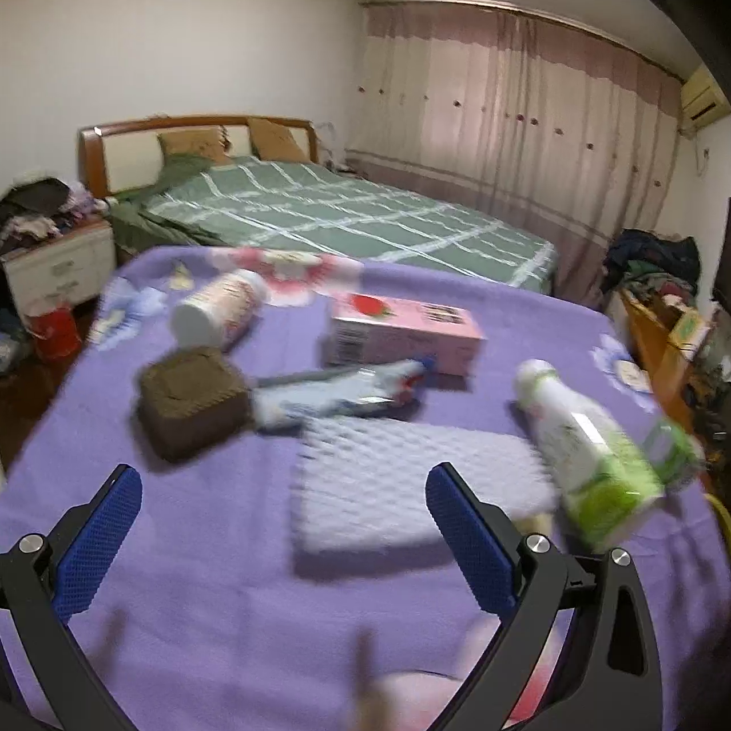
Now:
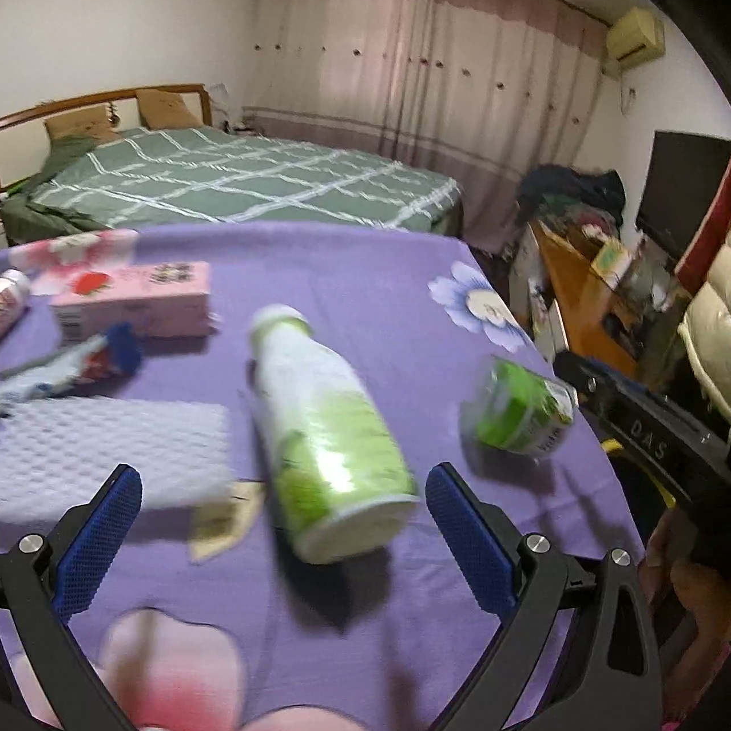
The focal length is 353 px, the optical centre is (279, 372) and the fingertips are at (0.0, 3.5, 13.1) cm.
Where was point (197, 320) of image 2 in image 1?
[461, 361]
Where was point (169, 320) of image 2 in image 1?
[444, 357]
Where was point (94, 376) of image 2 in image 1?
[405, 400]
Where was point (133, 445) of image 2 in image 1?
[476, 469]
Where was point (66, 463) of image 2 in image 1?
[419, 484]
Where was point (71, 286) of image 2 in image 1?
[349, 303]
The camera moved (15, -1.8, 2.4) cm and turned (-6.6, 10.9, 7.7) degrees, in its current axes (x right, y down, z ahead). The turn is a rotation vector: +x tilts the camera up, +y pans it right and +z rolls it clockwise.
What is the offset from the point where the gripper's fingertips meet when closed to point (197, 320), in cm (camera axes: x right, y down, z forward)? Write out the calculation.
Same point in image 1: (461, 361)
Lens distortion: too large to triangulate
Depth by eye ~ 24.3 cm
Right of the camera ~ -5.8 cm
Down from the camera ~ -3.7 cm
Offset = (right, down, depth) - fingertips = (-5.8, -3.7, 24.3) - (0.0, 3.5, 13.1) = (-5.8, -7.2, 11.2) cm
Would closing now pinch that exact spot? no
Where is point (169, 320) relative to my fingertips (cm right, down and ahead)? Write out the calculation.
Same point in image 1: (444, 357)
Lens distortion: too large to triangulate
Depth by eye ~ 23.8 cm
Right of the camera ~ -7.8 cm
Down from the camera ~ -3.7 cm
Offset = (right, down, depth) - fingertips = (-7.8, -3.7, 23.8) - (0.0, 3.5, 13.1) = (-7.8, -7.2, 10.7) cm
Would closing now pinch that exact spot? no
